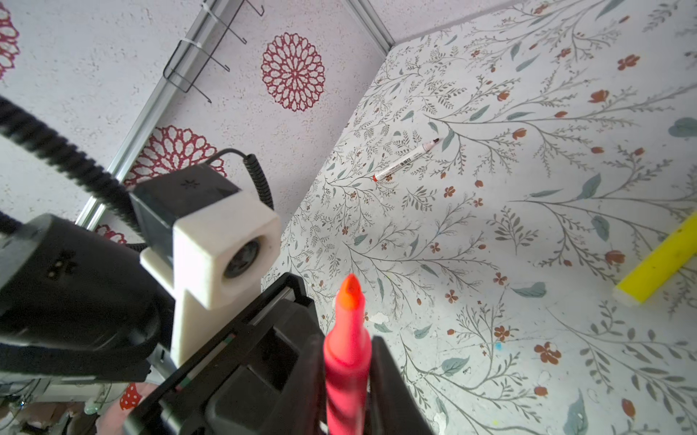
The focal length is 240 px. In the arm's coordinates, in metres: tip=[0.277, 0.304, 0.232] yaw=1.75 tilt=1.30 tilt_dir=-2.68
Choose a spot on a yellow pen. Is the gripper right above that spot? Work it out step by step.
Yellow pen: pixel (628, 290)
Spot straight below the gripper: (516, 396)
Gap right in the image ~ 0.104 m
Gap up in the image ~ 0.053 m
Image right, in the arm's axes = (cos(yaw), sin(yaw)) = (cos(1.75), sin(1.75)) = (-0.178, 0.984)
Image up, in the arm's axes = (-sin(yaw), cos(yaw)) = (-0.984, -0.178)
Move = gap right * image right + gap up * image up = 0.104 * (-0.178, 0.984) + 0.053 * (-0.984, -0.178) = (-0.071, 0.093) m
New position = tip + move = (0.277, 0.304) + (-0.071, 0.093) = (0.206, 0.397) m
Length of the move = sqrt((-0.071)**2 + 0.093**2) = 0.117 m
Lined up (within 0.02 m)? 0.117 >= 0.02, so no
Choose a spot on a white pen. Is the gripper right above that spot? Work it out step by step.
White pen: pixel (427, 147)
Spot straight below the gripper: (516, 396)
Gap right in the image ~ 0.006 m (measured parallel to the ground, though from here the point appears left of the landing spot)
Gap up in the image ~ 0.311 m
Image right, in the arm's axes = (cos(yaw), sin(yaw)) = (cos(1.75), sin(1.75)) = (-0.178, 0.984)
Image up, in the arm's axes = (-sin(yaw), cos(yaw)) = (-0.984, -0.178)
Move = gap right * image right + gap up * image up = 0.006 * (-0.178, 0.984) + 0.311 * (-0.984, -0.178) = (-0.307, -0.049) m
New position = tip + move = (0.277, 0.304) + (-0.307, -0.049) = (-0.030, 0.255) m
Length of the move = sqrt((-0.307)**2 + (-0.049)**2) = 0.311 m
Lined up (within 0.02 m)? 0.311 >= 0.02, so no
